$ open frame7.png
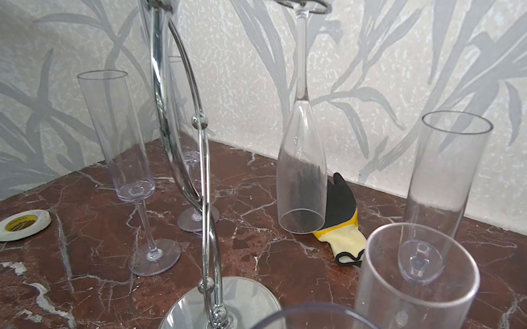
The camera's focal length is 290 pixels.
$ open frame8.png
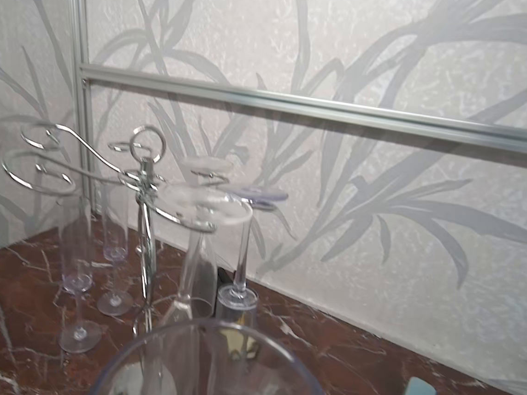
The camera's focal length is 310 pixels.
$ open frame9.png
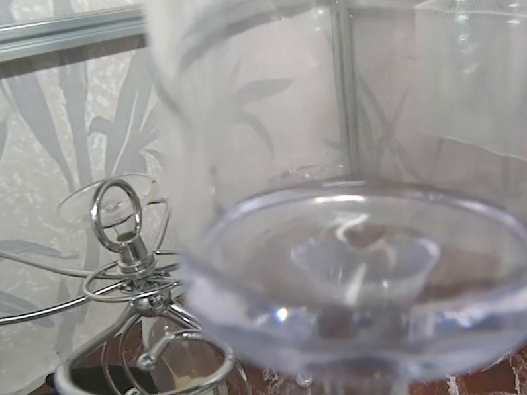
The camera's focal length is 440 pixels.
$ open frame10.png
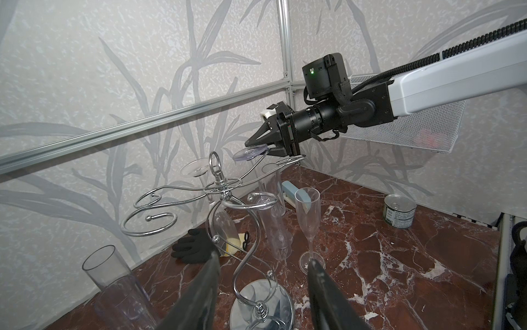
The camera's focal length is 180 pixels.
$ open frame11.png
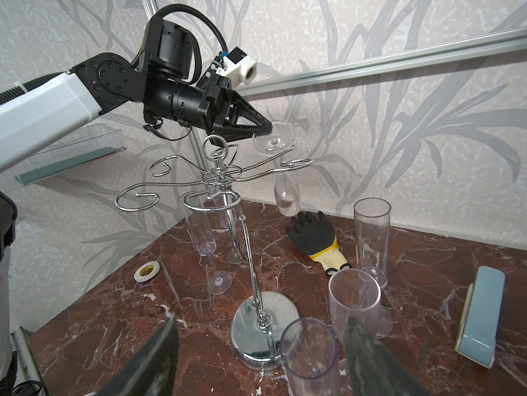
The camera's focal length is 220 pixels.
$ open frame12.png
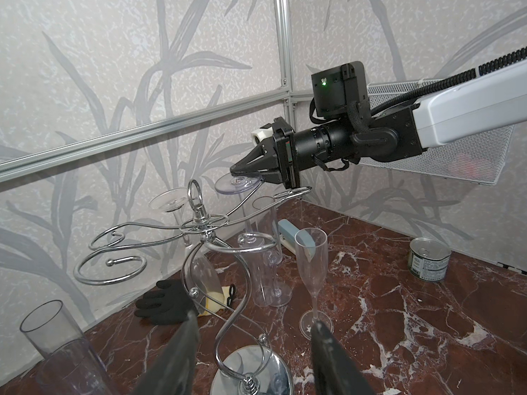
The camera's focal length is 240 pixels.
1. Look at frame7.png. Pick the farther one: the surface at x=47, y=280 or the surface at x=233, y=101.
The surface at x=233, y=101.
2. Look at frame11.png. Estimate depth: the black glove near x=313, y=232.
61.4 cm.
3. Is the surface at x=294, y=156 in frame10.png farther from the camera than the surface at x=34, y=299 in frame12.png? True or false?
False.
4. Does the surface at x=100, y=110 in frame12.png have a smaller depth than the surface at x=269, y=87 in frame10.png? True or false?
True.
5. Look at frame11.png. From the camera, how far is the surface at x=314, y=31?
54.8 cm.
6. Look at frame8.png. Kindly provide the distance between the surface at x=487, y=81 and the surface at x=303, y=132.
27.9 cm.
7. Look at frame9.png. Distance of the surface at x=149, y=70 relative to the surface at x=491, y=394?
62.6 cm.
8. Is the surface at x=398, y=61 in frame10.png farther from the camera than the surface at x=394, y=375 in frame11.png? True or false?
True.
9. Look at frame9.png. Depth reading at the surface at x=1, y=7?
59.1 cm.
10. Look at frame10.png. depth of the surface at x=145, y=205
58.5 cm.
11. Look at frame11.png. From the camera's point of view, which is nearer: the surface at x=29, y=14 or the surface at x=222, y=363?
The surface at x=222, y=363.
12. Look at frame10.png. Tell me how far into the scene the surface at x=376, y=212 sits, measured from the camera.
60.1 cm.
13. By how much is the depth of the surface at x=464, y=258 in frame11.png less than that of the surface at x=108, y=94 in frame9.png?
18.7 cm.
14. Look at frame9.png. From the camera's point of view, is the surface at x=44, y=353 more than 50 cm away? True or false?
True.
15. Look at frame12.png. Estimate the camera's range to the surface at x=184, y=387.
7.9 cm.
